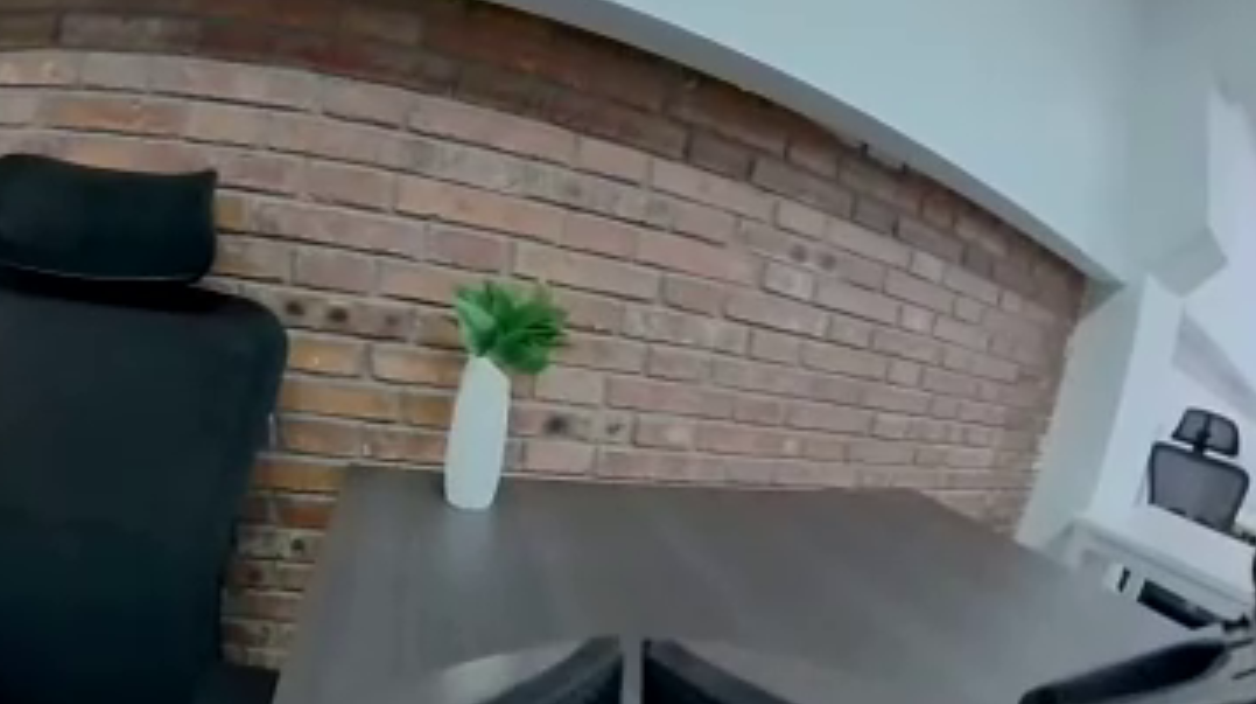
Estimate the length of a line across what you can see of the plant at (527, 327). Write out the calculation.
True size: about 12.3 cm
Opposite edges: (463, 327), (565, 327)
Size in pixels = 565 - 463 = 102 px
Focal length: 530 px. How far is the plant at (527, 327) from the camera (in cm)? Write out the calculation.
Depth = focal length * true size / size in pixels = 530 * 12.3 / 102 = 63.9 cm
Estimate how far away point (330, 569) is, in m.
0.470
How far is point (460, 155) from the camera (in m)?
0.694
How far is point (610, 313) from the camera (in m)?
0.819
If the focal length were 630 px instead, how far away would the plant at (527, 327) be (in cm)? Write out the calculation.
Depth = focal length * true size / size in pixels = 630 * 12.3 / 102 = 76.0 cm
